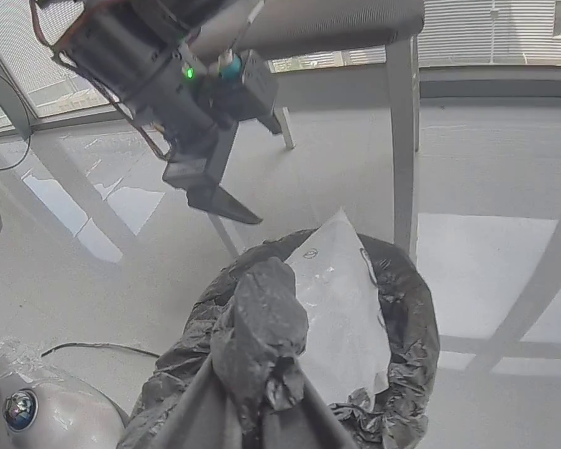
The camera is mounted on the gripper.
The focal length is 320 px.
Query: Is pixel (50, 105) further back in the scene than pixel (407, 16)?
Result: Yes
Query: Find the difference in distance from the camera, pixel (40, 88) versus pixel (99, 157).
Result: 7 inches
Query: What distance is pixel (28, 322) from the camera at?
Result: 27 inches
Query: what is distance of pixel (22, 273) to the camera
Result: 32 inches
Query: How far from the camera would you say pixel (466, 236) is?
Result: 23 inches
